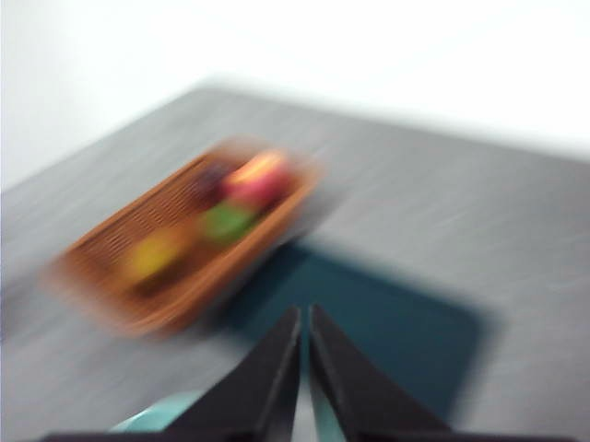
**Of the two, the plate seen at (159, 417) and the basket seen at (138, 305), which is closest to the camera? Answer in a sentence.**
Depth-wise, of the plate seen at (159, 417) and the basket seen at (138, 305), the nearer is the plate.

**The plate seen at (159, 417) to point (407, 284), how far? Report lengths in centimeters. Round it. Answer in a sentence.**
Taking depth into account, the plate seen at (159, 417) and point (407, 284) are 29 cm apart.

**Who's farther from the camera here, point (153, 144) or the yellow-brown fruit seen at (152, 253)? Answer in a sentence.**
Checking point (153, 144) against the yellow-brown fruit seen at (152, 253), the farther from the camera turns out to be point (153, 144).

